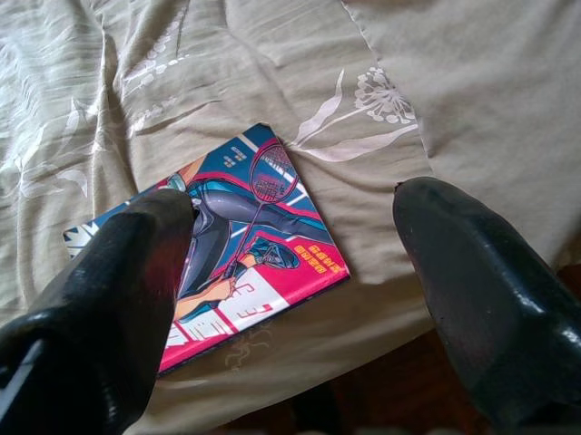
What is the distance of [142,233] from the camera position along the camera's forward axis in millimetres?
68

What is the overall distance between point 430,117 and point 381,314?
0.150 m

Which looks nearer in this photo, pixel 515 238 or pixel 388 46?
pixel 515 238

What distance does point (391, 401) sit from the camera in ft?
2.414

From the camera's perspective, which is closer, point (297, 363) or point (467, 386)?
point (467, 386)

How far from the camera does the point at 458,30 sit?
23.0 cm

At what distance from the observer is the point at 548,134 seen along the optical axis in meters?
0.200

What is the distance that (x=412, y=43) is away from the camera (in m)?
0.259

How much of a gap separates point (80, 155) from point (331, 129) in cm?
24.0

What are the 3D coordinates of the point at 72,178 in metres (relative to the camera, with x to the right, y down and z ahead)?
(-0.204, -0.036, 0.343)

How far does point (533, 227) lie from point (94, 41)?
0.435 m

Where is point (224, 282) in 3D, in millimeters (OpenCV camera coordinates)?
(-49, 52, 283)

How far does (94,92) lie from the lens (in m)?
0.362

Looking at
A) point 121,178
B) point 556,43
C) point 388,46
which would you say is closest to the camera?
point 556,43

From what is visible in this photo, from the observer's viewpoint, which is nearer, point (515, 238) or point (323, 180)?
point (515, 238)

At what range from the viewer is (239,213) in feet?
0.963

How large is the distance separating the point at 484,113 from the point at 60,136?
370 millimetres

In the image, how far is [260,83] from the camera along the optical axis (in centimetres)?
33.0

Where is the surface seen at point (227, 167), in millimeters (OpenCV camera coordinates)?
(-51, -41, 304)

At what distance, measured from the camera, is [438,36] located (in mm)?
240

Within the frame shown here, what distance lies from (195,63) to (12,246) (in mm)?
245

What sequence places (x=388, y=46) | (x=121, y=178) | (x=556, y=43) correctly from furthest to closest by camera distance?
1. (x=121, y=178)
2. (x=388, y=46)
3. (x=556, y=43)

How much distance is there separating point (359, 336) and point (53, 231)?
0.950ft
